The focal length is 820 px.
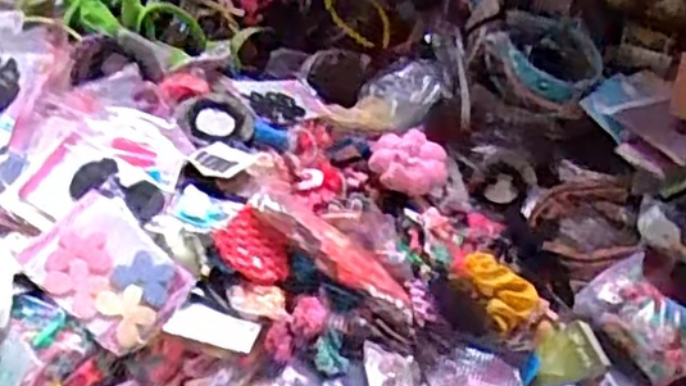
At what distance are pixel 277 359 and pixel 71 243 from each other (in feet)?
0.755

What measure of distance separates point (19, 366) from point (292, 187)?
0.343 m

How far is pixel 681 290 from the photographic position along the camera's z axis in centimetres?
109.0

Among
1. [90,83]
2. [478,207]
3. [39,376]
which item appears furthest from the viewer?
[478,207]

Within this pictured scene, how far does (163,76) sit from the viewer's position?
1038mm

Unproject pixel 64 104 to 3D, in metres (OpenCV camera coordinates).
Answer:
(-0.297, -0.095, 0.903)

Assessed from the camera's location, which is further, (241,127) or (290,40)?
(290,40)

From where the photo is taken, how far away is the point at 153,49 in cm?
105.1

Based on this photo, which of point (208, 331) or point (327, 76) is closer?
point (208, 331)

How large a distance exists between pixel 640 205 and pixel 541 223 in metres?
0.132

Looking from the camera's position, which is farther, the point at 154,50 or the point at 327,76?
the point at 327,76

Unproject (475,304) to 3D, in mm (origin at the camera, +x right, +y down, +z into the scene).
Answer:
(143, 121, 884)

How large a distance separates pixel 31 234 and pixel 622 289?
0.642 meters

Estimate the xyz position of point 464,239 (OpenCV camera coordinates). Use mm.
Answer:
(154, 58, 1029)

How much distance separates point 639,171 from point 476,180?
0.224 metres

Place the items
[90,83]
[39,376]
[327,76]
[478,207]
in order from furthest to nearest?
[327,76] > [478,207] > [90,83] > [39,376]

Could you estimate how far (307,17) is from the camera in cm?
132.1

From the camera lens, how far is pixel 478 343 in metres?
0.868

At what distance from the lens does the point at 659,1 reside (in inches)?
52.45

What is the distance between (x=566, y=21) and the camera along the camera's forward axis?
1.139m

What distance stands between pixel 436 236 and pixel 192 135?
1.038 feet

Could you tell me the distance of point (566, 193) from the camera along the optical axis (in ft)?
3.403

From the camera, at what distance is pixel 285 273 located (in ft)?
2.838
